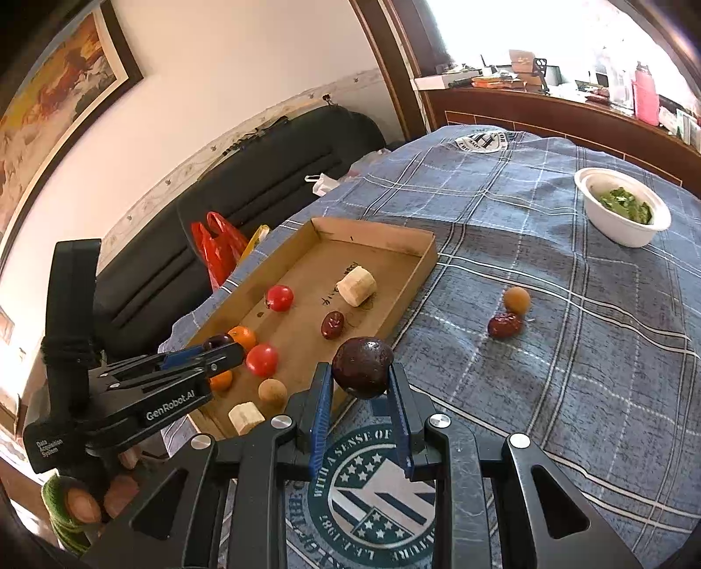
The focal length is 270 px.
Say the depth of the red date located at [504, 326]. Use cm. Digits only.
20.1
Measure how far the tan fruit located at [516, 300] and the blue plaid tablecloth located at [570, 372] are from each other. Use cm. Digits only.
8.1
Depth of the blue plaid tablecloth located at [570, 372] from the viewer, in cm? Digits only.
16.4
